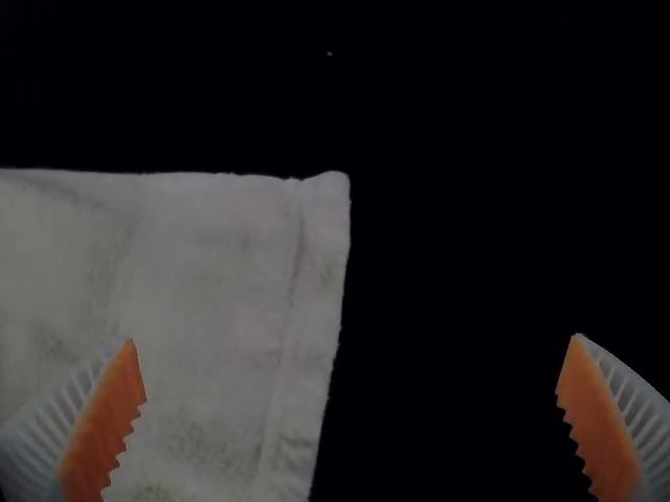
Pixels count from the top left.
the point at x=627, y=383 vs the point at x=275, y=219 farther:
point at x=275, y=219
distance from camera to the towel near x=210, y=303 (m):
0.209
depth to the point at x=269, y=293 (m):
0.211
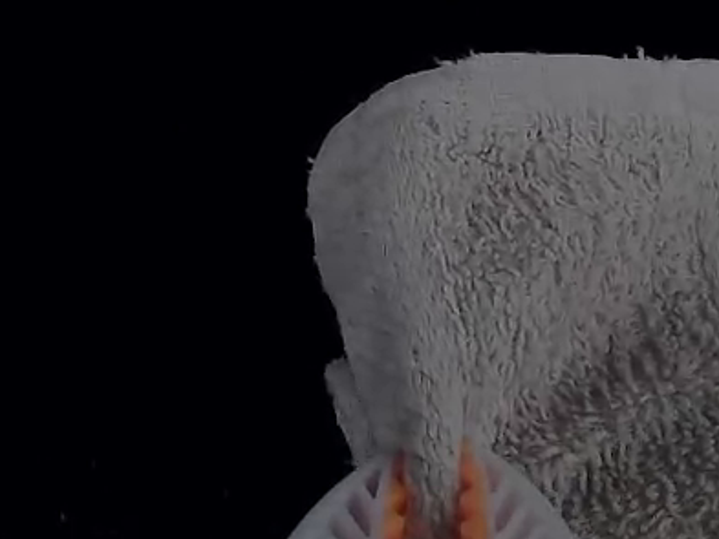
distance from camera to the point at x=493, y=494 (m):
0.127
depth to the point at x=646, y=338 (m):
0.149
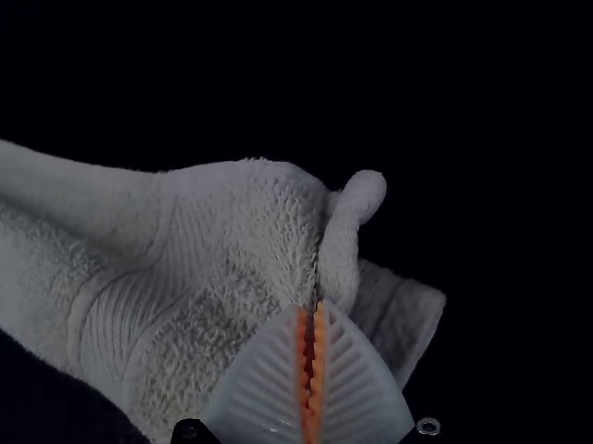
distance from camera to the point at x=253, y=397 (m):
0.098
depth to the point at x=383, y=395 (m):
0.097
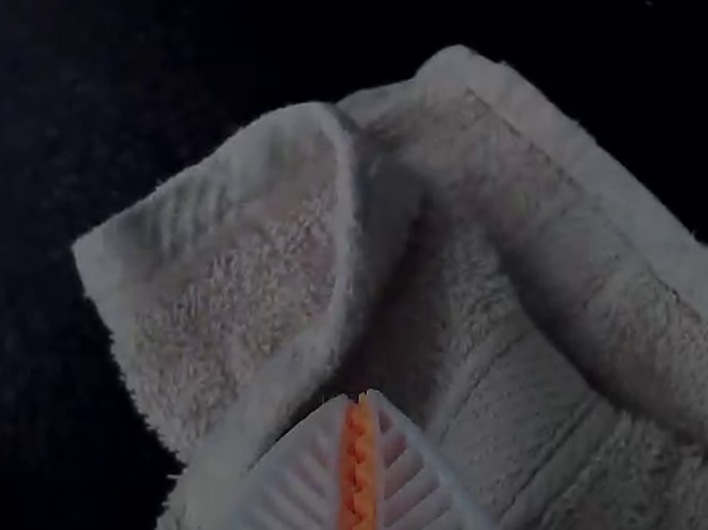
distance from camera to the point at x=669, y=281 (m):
0.157
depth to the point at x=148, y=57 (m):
0.314
